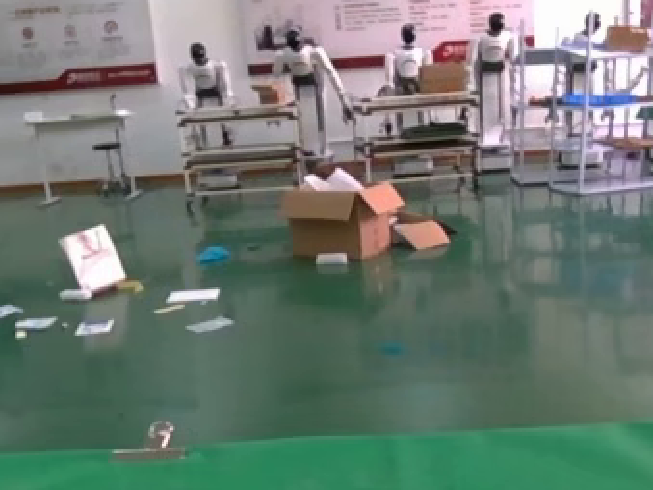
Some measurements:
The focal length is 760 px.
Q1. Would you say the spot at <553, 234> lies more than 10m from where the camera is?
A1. no

